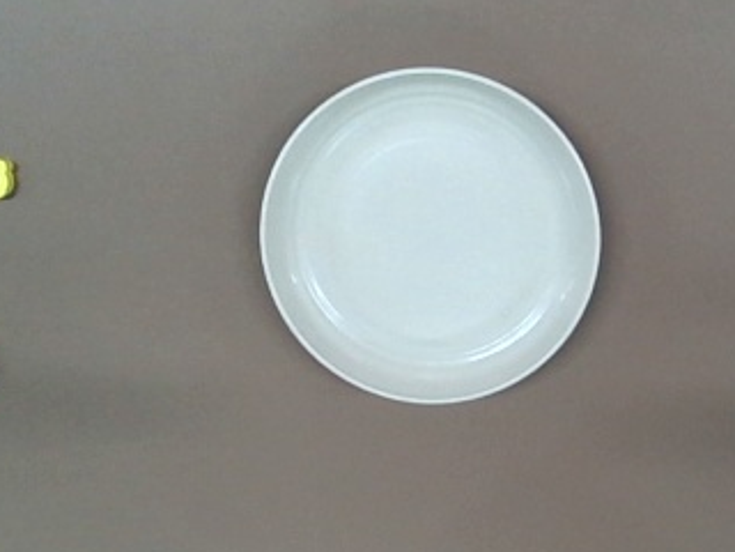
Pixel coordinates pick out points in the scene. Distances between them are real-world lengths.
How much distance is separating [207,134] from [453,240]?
0.523 ft

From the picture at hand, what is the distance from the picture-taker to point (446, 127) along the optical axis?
1.718ft

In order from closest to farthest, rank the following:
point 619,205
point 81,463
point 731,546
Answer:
point 619,205
point 731,546
point 81,463

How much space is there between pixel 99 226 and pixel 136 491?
17.9 centimetres

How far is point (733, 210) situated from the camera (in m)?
0.512

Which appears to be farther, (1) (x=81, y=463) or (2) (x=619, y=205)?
(1) (x=81, y=463)

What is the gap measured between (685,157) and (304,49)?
0.761 feet

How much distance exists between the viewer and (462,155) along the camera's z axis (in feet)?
1.726

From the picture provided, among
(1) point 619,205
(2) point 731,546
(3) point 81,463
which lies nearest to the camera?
(1) point 619,205

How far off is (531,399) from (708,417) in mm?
114

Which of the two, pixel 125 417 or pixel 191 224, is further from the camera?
pixel 125 417

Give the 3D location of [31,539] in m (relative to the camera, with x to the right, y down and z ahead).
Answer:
(-0.228, 0.181, 0.634)

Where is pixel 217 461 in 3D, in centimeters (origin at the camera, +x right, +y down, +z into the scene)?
(-9.8, 12.3, 60.1)

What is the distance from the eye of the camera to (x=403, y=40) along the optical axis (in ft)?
1.707

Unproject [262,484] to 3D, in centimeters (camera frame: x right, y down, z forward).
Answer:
(-6.8, 13.8, 60.0)

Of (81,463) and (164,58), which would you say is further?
(81,463)

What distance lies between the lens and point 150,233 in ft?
1.871

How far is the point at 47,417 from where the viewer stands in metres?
0.611

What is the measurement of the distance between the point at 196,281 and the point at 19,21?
0.180 meters

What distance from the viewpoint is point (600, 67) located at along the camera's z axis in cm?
50.6

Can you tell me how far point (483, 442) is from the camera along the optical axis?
0.569 metres

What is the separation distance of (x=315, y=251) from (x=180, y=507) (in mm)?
204

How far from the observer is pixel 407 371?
55.5 cm
